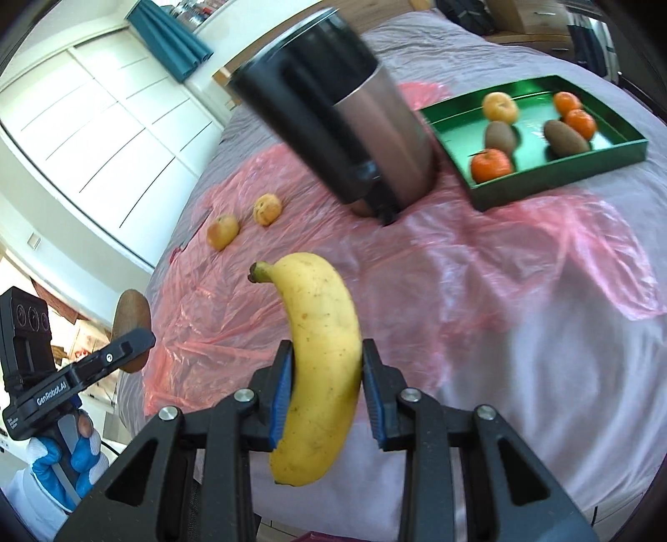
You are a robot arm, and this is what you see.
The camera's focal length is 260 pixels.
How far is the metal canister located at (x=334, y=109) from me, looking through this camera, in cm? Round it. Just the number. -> 18
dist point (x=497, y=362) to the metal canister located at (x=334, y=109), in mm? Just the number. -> 233
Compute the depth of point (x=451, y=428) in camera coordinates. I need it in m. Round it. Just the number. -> 0.06
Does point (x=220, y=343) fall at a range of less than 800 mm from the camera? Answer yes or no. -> yes
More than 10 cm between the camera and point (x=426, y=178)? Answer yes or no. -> yes
